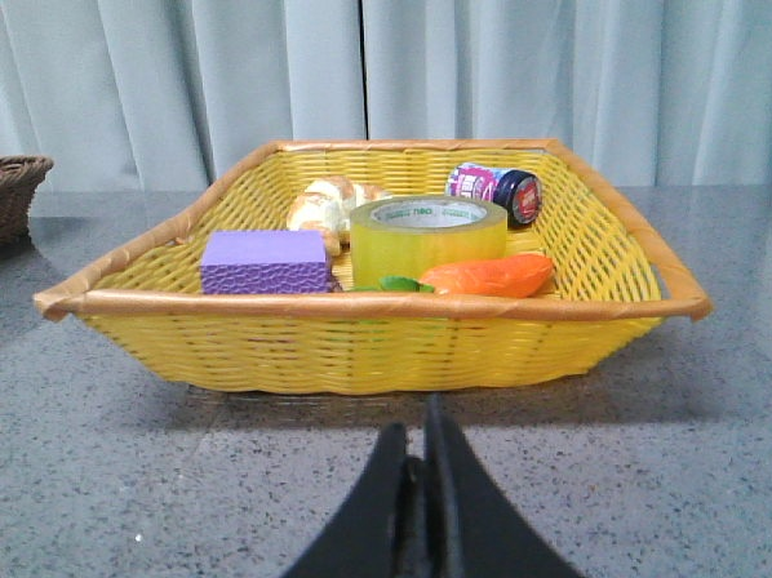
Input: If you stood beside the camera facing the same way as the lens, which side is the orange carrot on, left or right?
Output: right
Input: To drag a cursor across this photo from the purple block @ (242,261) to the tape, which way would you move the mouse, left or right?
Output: right
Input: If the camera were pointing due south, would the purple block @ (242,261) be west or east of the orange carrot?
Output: east
